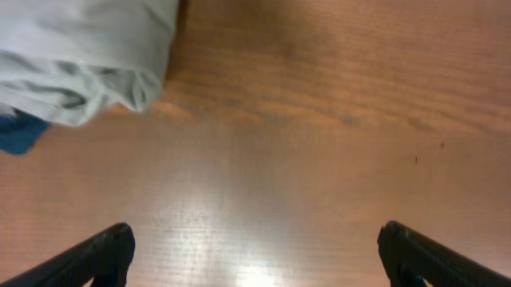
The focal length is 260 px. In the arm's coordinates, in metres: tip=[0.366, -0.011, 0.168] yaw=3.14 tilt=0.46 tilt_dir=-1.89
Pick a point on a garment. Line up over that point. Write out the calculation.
Garment: at (84, 47)
Where the gripper would land: (230, 173)
Offset right in the picture ≈ -0.098 m
Offset up in the picture ≈ 0.093 m
Picture right, in the arm's axes = (cos(yaw), sin(yaw)) = (cos(3.14), sin(3.14)) = (-1.000, 0.002)
Picture up, in the arm's axes = (-sin(yaw), cos(yaw)) = (-0.002, -1.000)
Move = offset right × picture right + offset up × picture up = -0.098 × (-1.000, 0.002) + 0.093 × (-0.002, -1.000) = (0.098, -0.093) m
New position = tip + move = (0.366, -0.011) + (0.098, -0.093) = (0.464, -0.104) m
Length of the move = √(0.098² + (-0.093)²) = 0.135 m
Lined up already (within 0.02 m)? 0.135 ≥ 0.02, so no
